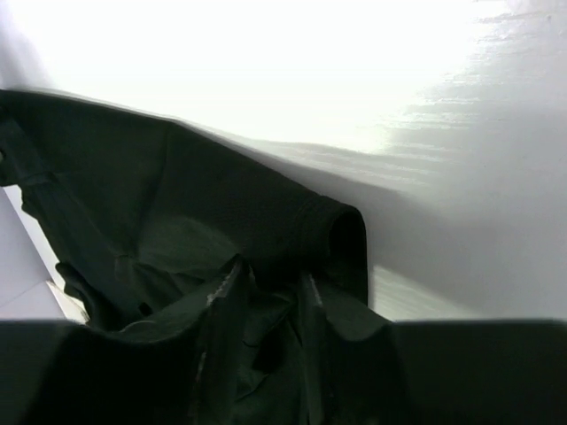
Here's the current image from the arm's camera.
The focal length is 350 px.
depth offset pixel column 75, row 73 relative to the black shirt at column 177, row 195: 4.8 centimeters.
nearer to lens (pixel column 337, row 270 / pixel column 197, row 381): Pixel column 197, row 381.
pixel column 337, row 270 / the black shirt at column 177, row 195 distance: 9.9 centimeters.
